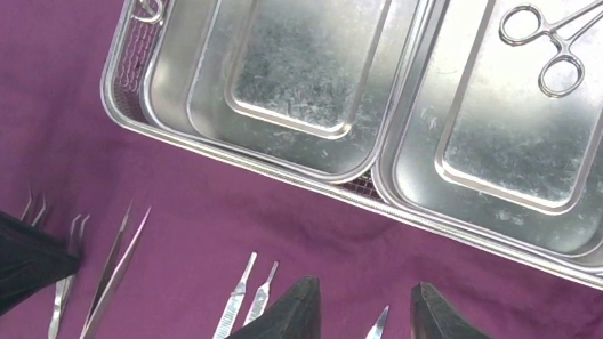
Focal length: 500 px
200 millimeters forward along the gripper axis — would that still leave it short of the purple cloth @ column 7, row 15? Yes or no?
Yes
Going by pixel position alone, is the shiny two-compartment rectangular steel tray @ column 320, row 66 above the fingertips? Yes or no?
Yes
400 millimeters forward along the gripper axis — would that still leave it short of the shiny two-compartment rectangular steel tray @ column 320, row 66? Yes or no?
No
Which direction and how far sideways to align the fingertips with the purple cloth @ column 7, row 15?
Left 278 millimeters
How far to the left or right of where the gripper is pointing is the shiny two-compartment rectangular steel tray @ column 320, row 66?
Left 32 millimeters
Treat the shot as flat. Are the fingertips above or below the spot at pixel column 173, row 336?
Above
